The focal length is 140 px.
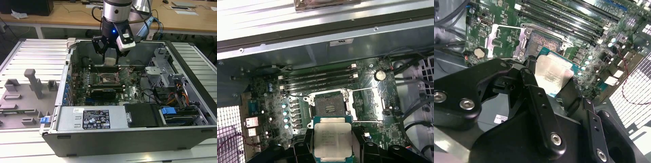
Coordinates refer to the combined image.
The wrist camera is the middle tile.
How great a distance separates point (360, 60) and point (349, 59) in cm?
2.5

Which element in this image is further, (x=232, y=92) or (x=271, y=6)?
(x=271, y=6)

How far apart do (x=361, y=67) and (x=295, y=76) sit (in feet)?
0.460

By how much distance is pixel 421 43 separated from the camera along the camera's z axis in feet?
0.743

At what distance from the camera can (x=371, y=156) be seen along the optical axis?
0.094 m

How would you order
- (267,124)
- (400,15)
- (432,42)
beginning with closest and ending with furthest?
(400,15) → (432,42) → (267,124)

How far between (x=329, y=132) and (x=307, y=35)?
10.8 centimetres

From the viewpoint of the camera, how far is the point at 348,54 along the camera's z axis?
0.772 ft

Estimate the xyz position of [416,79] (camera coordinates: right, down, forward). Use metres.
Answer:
(0.199, -0.008, 0.290)

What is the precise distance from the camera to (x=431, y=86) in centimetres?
26.5

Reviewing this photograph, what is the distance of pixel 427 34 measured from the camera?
17.7 cm

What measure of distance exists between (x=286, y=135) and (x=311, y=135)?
15.8 centimetres

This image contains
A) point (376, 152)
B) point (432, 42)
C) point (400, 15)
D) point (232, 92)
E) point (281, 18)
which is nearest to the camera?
point (376, 152)

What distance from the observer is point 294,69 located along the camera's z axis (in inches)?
11.16

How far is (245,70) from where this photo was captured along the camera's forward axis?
0.739 ft

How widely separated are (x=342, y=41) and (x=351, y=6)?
0.198 m

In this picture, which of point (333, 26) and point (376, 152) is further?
point (333, 26)

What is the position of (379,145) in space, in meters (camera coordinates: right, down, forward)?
(0.110, 0.125, 0.270)

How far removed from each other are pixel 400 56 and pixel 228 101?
0.346m

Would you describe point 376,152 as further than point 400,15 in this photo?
No

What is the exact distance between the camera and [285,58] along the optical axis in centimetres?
21.0

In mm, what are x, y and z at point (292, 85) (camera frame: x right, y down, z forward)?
(-68, 4, 280)

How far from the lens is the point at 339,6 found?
0.318 m
